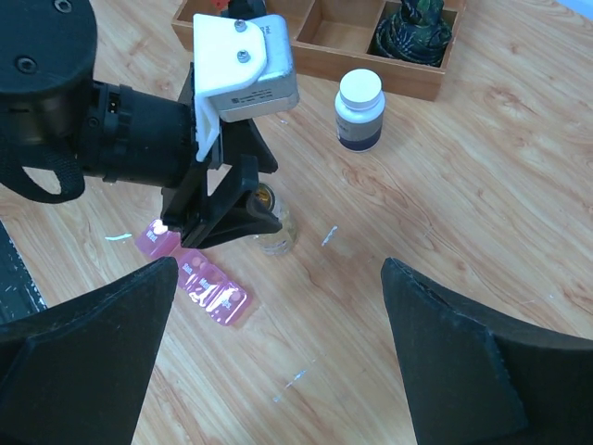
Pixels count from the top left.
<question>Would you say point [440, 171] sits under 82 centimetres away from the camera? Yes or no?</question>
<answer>yes</answer>
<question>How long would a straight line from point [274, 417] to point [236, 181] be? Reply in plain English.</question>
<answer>The distance from point [274, 417] to point [236, 181] is 24.9 centimetres.</answer>
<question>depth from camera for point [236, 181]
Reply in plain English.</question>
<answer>In this image, the depth of point [236, 181] is roughly 20.4 centimetres.</answer>
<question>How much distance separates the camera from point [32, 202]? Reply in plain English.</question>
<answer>Point [32, 202] lies at roughly 46.1 centimetres from the camera.</answer>
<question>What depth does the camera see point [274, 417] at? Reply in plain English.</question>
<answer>Point [274, 417] lies at roughly 34.0 centimetres from the camera.</answer>
